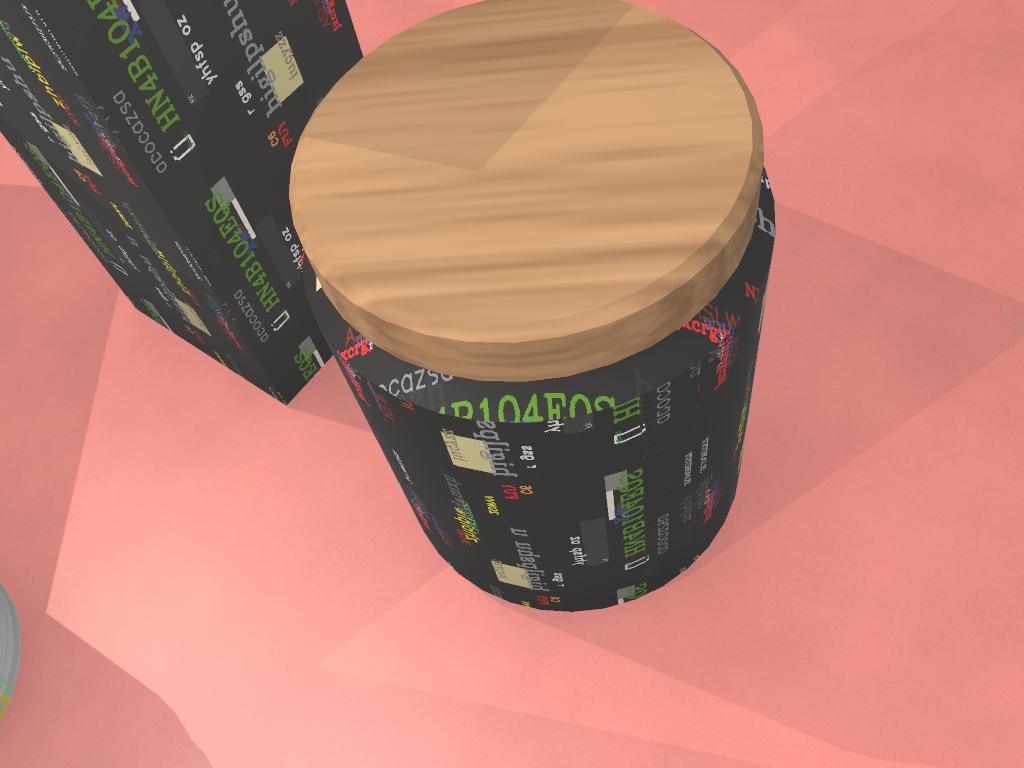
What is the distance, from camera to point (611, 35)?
6.95 inches

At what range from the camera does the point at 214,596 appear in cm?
25.8

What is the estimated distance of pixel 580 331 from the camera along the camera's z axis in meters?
0.145

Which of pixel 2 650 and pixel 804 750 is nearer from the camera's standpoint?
pixel 804 750

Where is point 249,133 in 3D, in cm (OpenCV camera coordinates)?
(-6.1, -5.8, 22.6)

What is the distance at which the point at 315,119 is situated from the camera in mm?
175

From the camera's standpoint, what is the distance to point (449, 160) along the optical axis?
0.541 feet

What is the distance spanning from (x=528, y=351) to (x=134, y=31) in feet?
0.355

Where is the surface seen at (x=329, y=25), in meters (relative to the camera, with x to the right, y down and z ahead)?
(-0.044, -0.086, 0.231)

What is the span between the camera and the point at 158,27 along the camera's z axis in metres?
0.193

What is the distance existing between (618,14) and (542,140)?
0.112 feet

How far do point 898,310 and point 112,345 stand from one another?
0.789 feet

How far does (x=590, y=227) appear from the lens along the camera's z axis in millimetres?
153

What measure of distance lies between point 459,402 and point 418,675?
0.106m

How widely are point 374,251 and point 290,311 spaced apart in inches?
4.67

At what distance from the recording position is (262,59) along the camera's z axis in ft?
0.719

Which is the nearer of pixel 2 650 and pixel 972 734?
pixel 972 734

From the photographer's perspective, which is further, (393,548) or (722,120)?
(393,548)

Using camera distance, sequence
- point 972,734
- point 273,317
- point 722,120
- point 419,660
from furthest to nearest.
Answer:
point 273,317
point 419,660
point 972,734
point 722,120

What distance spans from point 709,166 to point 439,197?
0.044 meters

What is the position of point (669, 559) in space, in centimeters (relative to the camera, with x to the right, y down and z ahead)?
(3.7, 4.1, 22.5)

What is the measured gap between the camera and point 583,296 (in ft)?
0.478

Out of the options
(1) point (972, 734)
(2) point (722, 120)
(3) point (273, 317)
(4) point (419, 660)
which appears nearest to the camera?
(2) point (722, 120)
